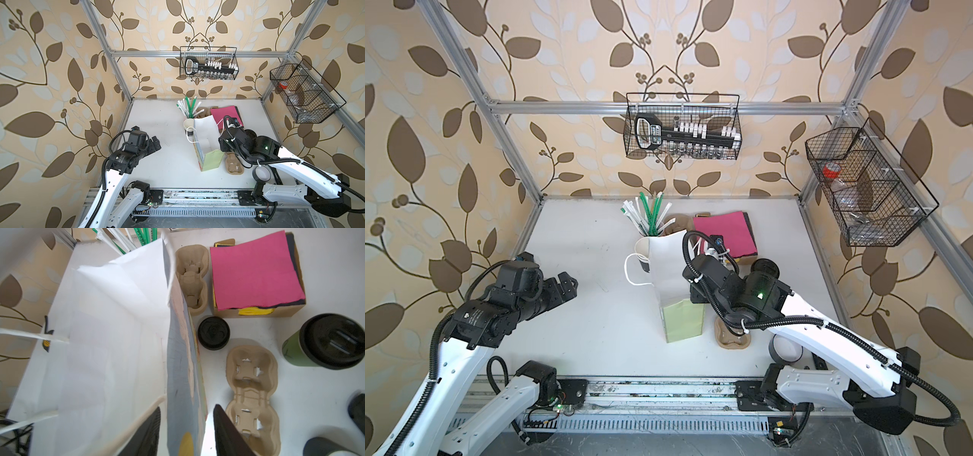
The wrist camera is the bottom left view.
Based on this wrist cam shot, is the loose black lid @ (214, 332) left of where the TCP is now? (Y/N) N
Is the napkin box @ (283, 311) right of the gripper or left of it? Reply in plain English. The answer is right.
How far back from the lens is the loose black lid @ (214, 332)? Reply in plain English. Close to 0.340 m.
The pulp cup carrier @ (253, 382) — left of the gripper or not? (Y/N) N
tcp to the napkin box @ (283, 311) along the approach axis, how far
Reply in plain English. 0.248 m.
